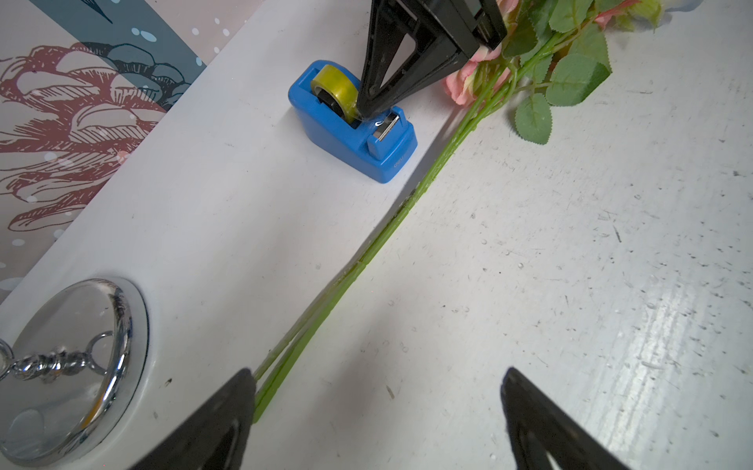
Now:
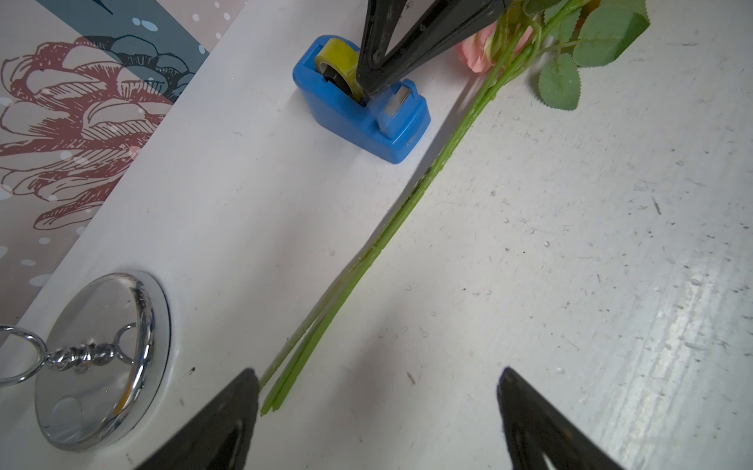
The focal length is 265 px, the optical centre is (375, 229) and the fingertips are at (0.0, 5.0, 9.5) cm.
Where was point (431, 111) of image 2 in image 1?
[417, 137]
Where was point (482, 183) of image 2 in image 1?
[463, 206]
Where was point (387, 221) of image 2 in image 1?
[373, 238]
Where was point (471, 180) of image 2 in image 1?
[453, 202]
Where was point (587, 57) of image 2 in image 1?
[558, 97]
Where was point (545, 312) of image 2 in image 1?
[518, 330]
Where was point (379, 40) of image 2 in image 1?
[374, 78]
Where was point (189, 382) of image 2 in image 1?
[164, 394]
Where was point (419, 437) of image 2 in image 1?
[396, 452]
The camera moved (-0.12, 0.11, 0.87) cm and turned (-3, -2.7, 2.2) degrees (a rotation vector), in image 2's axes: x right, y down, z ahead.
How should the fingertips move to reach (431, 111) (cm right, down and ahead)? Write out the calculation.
In image 1: (417, 137)
Lens distortion: small
Without the rotation = (417, 137) rotated by (3, 2.7, -2.2) degrees = (427, 118)
Parallax in y = 118 - 111 = 7 px, too small to triangulate
Depth by eye ~ 23.6 cm
Right of the camera ~ 5.0 cm
Down from the camera ~ -9.9 cm
Offset = (right, down, depth) - fingertips = (5.0, -9.9, 23.6) - (0.0, 5.0, 9.5) = (5.0, -14.9, 14.1) cm
If I closed now, would that point be between the fingertips? no
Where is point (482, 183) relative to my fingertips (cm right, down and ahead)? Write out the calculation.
In image 1: (463, 206)
Lens distortion: small
Without the rotation = (463, 206) rotated by (3, 2.7, -2.2) degrees = (476, 188)
Parallax in x = 476 - 482 = -6 px, too small to triangulate
Depth by eye ~ 20.4 cm
Right of the camera ~ 8.3 cm
Down from the camera ~ -3.3 cm
Offset = (right, down, depth) - fingertips = (8.3, -3.3, 20.4) - (0.0, 5.0, 9.5) = (8.3, -8.3, 10.9) cm
If I closed now, would that point be between the fingertips? no
